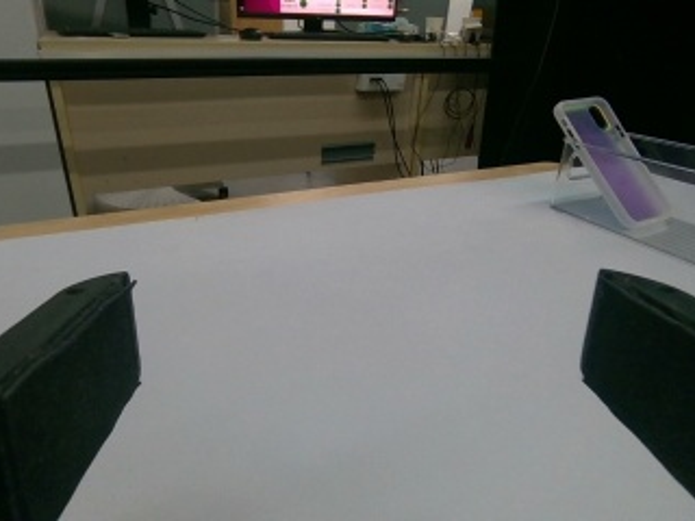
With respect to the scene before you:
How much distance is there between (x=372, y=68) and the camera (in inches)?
49.38

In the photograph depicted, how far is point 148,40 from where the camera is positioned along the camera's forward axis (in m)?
1.31

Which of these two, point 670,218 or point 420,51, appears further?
point 420,51

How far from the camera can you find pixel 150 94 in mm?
1303

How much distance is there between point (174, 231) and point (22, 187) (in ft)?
3.68

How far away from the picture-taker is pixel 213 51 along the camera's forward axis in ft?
4.25

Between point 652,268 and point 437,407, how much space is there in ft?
0.88

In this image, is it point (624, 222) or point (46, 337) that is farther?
point (624, 222)

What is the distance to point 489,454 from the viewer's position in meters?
0.21

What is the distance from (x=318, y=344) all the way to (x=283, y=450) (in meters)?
0.08

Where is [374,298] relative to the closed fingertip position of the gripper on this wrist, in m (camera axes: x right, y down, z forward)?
(0.017, 0.020, 0.213)

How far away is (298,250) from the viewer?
0.39 meters

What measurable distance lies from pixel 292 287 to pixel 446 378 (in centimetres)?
12.8

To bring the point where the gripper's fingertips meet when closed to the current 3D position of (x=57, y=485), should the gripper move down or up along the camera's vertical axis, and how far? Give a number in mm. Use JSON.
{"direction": "down", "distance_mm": 26}

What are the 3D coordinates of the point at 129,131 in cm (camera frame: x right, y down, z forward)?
(-63.8, -37.8, 132.1)

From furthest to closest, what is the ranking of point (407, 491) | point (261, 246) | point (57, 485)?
point (261, 246)
point (407, 491)
point (57, 485)

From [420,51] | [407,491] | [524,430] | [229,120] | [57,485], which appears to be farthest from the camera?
[420,51]

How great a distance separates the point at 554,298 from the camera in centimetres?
34.2

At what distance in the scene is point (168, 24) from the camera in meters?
1.82

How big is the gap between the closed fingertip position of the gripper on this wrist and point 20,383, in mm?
72

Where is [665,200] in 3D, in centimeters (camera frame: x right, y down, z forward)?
(29.1, -5.5, 45.5)

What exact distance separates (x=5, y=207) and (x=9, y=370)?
4.886 ft

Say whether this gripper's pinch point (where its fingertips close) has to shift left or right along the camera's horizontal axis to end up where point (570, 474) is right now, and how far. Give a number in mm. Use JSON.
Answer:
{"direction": "right", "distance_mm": 92}

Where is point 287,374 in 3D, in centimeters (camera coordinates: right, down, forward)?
(-3.2, 6.1, 24.8)

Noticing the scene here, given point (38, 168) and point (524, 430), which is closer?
point (524, 430)

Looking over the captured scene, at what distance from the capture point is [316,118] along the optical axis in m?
1.58

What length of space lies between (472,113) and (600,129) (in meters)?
1.43
